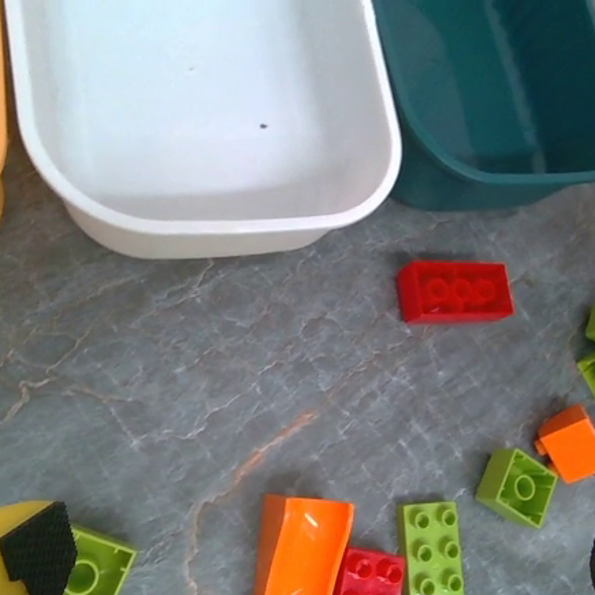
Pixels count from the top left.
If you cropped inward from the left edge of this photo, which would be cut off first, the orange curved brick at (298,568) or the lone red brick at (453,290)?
The orange curved brick.
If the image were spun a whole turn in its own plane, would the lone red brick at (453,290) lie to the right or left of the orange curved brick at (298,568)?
Right.
